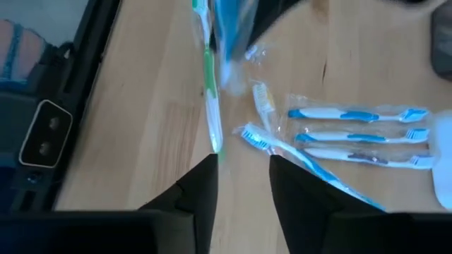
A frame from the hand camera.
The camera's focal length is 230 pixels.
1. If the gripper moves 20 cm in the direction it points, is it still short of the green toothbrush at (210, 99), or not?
no
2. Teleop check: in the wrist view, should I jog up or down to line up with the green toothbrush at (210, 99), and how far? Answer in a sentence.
To bring the jaws onto the green toothbrush at (210, 99) vertically in the wrist view, the gripper should travel 0.2 cm up.
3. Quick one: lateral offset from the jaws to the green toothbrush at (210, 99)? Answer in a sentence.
The left-right offset of the green toothbrush at (210, 99) with respect to the end effector is 2.5 cm to the left.
